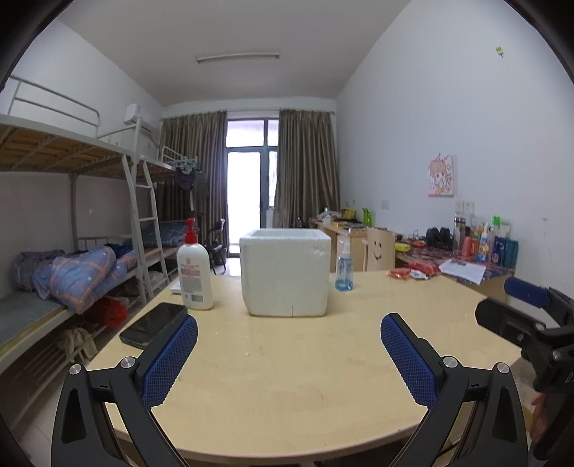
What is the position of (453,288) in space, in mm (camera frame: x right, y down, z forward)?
(521, 120, 549)

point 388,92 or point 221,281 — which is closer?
point 221,281

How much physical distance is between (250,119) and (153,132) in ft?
6.072

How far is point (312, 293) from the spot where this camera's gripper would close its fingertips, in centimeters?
30.3

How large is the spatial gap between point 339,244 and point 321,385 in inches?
76.30

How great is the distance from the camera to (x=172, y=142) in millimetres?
3356

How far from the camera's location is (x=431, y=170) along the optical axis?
1.397 meters

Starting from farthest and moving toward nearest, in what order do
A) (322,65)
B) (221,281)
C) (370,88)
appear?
(322,65) → (370,88) → (221,281)

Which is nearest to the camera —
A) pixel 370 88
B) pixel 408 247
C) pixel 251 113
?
pixel 408 247

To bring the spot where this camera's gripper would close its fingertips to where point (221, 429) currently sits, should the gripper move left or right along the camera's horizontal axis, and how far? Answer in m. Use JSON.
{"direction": "left", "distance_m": 0.072}

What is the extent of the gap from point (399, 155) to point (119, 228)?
3650 millimetres

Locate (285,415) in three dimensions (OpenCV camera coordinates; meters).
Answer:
(-0.004, 0.186, 0.199)

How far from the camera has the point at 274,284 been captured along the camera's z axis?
16.60 inches

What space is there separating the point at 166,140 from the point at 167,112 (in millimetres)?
655

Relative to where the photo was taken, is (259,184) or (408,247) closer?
(408,247)

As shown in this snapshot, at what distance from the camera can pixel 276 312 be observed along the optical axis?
434 millimetres

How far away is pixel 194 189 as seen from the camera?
3.195 metres

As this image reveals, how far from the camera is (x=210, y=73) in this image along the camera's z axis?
2.468m

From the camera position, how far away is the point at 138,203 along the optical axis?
2.988m

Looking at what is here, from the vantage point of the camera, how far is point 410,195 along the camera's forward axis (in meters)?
1.731

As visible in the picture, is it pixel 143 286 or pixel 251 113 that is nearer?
pixel 143 286

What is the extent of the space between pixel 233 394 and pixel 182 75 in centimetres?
396.3

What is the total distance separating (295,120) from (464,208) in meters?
3.341

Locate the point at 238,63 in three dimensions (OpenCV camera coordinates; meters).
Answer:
(-0.732, -2.728, 2.313)

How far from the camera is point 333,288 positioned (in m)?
0.601

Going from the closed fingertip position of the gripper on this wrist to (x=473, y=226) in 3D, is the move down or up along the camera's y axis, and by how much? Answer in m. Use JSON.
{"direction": "up", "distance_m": 0.179}

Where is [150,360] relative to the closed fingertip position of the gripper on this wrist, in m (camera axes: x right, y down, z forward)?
(-0.053, 0.007, -0.065)
